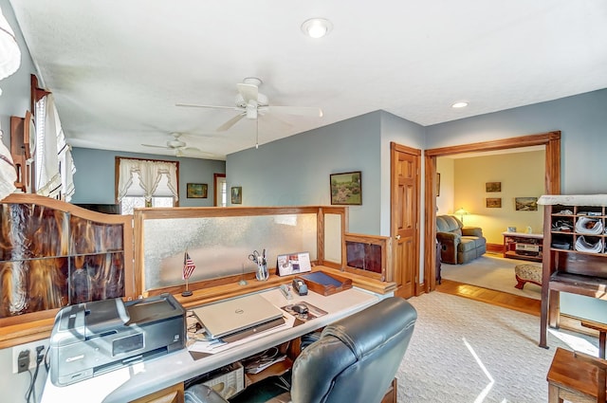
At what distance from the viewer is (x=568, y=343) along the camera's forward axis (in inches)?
107

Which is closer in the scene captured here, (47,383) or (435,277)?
(47,383)

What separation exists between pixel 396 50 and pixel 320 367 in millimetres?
2248

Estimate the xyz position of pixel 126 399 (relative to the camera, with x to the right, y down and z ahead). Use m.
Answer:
(-0.65, 0.73, 1.01)

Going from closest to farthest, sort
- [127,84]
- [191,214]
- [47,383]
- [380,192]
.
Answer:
[47,383] → [191,214] → [127,84] → [380,192]

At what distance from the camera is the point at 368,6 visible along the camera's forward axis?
1636mm

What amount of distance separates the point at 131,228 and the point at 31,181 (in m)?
1.30

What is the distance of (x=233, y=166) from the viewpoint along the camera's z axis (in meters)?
6.88

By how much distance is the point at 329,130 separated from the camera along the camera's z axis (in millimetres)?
4301

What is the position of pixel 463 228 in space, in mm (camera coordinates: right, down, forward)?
(4059, 674, 6938)

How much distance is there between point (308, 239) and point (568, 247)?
2620 millimetres

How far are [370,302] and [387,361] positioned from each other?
87 centimetres

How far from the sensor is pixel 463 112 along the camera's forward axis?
359cm

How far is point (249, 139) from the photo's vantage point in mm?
5453

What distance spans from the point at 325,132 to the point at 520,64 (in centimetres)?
252

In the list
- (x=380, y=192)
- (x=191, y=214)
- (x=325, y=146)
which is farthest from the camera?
(x=325, y=146)

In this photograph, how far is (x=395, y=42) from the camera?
2016mm

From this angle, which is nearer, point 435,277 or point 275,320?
point 275,320

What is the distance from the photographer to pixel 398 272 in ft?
12.4

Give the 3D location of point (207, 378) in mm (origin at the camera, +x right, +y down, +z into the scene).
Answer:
(-525, 968, 1490)

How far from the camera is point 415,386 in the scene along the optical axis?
2.15m

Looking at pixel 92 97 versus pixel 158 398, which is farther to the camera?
pixel 92 97

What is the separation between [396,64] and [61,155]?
12.6 feet
